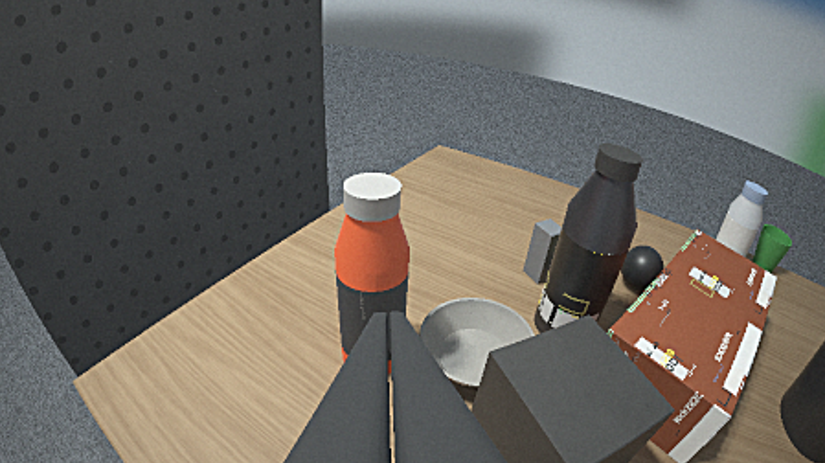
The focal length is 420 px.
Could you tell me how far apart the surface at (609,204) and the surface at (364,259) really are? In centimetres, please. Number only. 15
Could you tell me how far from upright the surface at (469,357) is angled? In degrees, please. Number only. 90
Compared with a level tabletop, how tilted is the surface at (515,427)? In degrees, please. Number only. 90
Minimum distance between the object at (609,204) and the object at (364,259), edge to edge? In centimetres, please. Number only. 11
